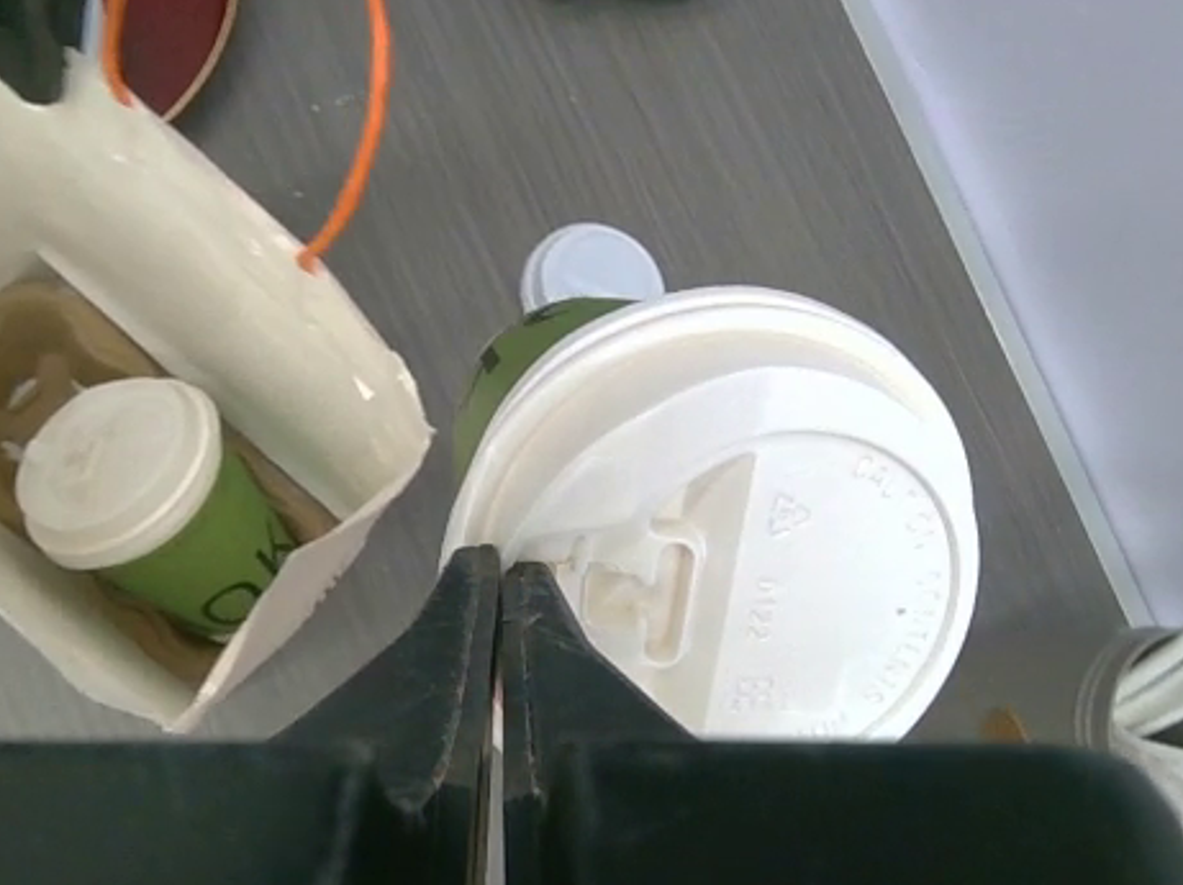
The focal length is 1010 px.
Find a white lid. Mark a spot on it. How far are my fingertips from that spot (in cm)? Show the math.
Where the fingertips would meet: at (498, 577), depth ≈ 14.9 cm
White lid: at (116, 470), depth ≈ 40.5 cm
Forward = object depth - fingertip depth = 40.5 - 14.9 = 25.6 cm
Right of the fingertips ≈ -15.9 cm
Down from the fingertips ≈ -1.2 cm
Straight-line distance = √(forward² + right² + down²) = √(25.6² + (-15.9)² + (-1.2)²) = 30.2 cm
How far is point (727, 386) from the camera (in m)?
0.137
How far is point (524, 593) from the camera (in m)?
0.119
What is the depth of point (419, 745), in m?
0.076
